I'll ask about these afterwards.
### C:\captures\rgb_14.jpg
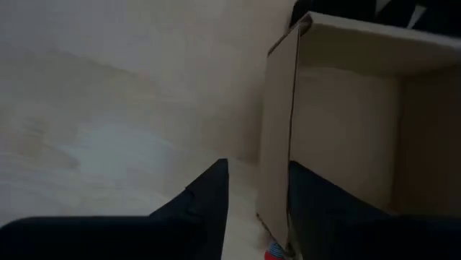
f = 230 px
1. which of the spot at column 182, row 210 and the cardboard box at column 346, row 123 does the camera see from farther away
The cardboard box at column 346, row 123
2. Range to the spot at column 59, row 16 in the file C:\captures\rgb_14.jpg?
18.4cm
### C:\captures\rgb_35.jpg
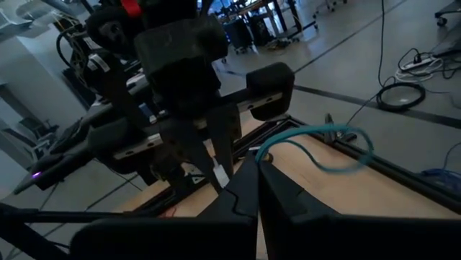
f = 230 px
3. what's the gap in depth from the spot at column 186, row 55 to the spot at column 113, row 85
33.4cm
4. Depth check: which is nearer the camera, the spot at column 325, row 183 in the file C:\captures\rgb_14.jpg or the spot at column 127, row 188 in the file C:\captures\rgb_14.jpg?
The spot at column 325, row 183 in the file C:\captures\rgb_14.jpg
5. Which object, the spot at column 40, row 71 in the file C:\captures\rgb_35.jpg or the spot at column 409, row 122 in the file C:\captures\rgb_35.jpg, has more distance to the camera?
The spot at column 40, row 71 in the file C:\captures\rgb_35.jpg
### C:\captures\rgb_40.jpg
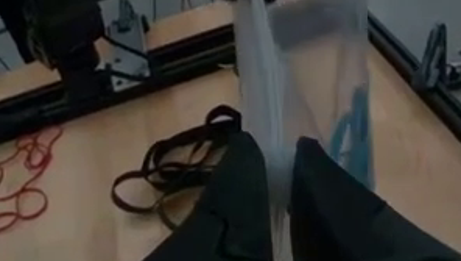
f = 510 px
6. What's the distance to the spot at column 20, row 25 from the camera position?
96.1cm
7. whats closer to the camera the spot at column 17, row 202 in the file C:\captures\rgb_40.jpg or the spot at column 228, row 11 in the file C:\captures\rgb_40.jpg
The spot at column 17, row 202 in the file C:\captures\rgb_40.jpg
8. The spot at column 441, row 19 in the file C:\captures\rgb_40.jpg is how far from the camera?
184.6cm
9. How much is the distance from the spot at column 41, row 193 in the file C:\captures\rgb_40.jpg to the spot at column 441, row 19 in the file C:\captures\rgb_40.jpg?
168.5cm
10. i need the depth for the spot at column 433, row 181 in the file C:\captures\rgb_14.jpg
15.6cm
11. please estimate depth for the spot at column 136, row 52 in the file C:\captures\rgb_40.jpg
68.5cm
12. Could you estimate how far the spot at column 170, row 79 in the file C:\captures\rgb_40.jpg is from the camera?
66.8cm
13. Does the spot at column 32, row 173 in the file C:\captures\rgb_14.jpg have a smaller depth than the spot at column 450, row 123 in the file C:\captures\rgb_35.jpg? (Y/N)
Y
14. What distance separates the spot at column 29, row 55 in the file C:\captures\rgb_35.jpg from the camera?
433.8cm
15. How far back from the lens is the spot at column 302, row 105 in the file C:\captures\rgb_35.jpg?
226.8cm
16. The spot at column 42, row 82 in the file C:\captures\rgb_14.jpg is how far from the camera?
18.1cm
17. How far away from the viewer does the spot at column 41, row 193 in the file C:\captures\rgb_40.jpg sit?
57.6cm
